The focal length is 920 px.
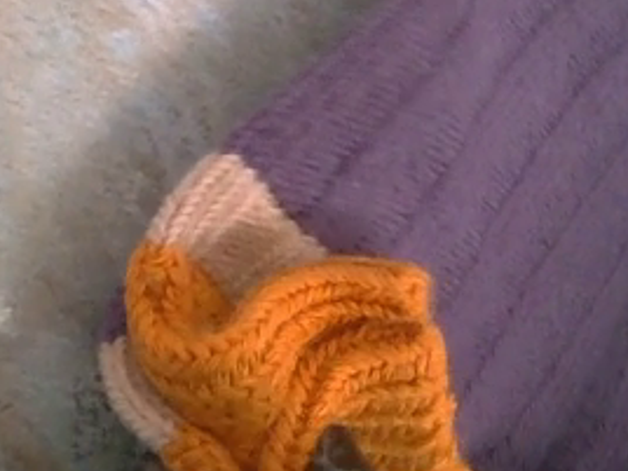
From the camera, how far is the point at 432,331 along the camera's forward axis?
98mm

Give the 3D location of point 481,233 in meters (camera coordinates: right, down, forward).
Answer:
(0.021, -0.001, 0.120)

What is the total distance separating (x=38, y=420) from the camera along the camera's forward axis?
0.087 meters

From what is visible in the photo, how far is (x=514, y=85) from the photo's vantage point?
0.120m

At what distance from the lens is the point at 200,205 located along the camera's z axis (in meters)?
0.089

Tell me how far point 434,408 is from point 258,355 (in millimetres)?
23

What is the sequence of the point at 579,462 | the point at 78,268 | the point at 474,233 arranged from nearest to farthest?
1. the point at 78,268
2. the point at 474,233
3. the point at 579,462

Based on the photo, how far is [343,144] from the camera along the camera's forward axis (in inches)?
3.96

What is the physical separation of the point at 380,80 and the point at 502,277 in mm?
36

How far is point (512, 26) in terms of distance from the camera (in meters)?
0.118

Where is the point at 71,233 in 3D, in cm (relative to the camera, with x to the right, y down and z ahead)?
(-2.3, 0.0, 8.7)

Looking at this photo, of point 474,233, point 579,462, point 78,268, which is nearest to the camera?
point 78,268

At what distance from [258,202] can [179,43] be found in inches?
0.72

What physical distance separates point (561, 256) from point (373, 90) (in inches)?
1.83

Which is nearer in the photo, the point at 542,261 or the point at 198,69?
the point at 198,69

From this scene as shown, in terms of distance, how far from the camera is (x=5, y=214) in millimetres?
82

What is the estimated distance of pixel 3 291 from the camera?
8.2 cm

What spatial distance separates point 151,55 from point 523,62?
53 mm

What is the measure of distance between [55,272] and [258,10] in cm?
3.6

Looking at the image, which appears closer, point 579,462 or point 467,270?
point 467,270

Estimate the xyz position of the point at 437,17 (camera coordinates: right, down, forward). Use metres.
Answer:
(0.014, -0.025, 0.105)

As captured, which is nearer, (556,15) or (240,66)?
(240,66)

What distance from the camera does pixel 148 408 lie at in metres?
0.086
